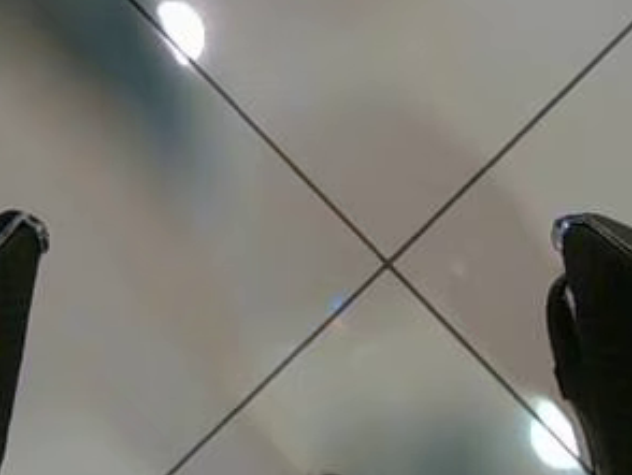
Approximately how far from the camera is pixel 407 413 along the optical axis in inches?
28.06

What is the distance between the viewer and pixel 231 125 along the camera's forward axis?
0.684 metres

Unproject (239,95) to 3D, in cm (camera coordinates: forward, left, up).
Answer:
(68.5, 6.0, 11.3)

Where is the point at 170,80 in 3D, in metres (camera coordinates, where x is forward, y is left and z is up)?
(0.699, 0.118, 0.128)

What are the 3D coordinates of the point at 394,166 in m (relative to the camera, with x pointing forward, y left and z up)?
(0.700, -0.061, 0.058)

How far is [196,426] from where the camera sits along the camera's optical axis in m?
0.688

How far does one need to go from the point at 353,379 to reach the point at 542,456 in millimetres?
154

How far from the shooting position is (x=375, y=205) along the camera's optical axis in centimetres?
69.4

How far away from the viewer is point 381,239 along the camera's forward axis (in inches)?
27.35

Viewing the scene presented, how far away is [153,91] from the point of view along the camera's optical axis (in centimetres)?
70.0

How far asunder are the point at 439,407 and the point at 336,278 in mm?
131

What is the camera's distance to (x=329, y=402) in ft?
2.329

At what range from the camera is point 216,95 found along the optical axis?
2.253ft

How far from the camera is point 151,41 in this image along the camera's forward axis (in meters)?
0.704
